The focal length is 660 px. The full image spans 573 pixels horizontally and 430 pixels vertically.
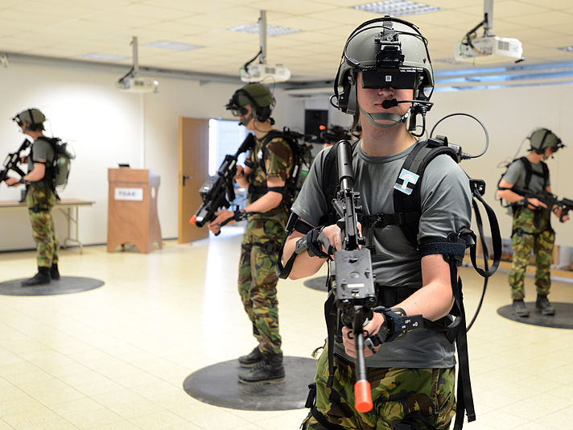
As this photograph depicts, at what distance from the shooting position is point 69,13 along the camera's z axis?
22.5ft

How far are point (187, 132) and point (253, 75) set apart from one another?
4.80 metres

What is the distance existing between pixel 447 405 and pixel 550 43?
24.8 ft

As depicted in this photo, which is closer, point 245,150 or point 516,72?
point 245,150

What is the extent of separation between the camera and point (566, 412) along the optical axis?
158 inches

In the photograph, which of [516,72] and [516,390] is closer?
[516,390]

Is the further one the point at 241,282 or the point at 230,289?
the point at 230,289

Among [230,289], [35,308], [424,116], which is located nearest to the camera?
[424,116]

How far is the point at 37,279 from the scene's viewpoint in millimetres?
7459

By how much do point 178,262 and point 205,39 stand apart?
313 centimetres

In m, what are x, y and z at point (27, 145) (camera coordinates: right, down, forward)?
(-2.94, -0.79, 7.52)

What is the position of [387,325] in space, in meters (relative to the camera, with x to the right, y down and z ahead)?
(0.24, 0.26, 1.57)

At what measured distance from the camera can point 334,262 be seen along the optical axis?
5.26 feet

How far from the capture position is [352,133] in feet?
6.73

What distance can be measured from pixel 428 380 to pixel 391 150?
633 mm

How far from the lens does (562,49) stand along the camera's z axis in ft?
29.0

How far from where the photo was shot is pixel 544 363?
16.4ft

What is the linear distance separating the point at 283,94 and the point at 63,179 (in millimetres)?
7218

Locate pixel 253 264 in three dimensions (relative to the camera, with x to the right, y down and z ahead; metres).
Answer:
(-0.21, 0.31, 4.22)

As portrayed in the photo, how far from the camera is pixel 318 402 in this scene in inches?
75.6

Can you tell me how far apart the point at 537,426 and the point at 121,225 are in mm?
7730

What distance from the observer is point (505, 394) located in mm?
4296

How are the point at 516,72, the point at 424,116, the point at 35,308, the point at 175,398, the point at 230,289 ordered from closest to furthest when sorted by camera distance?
the point at 424,116, the point at 175,398, the point at 35,308, the point at 230,289, the point at 516,72
